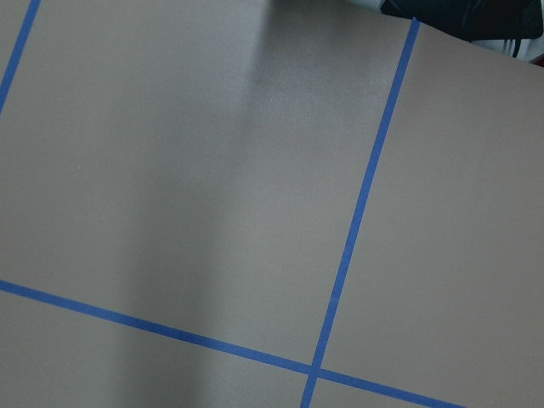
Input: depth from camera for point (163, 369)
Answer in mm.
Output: It's roughly 412 mm from the lens.
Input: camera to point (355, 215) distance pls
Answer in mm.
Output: Depth: 433 mm.
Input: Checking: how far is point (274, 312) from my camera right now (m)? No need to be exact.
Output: 0.42 m, roughly.
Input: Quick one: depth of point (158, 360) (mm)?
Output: Estimated at 412 mm.
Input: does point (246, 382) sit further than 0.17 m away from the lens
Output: Yep.
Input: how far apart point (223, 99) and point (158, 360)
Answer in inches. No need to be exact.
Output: Just about 11 in.
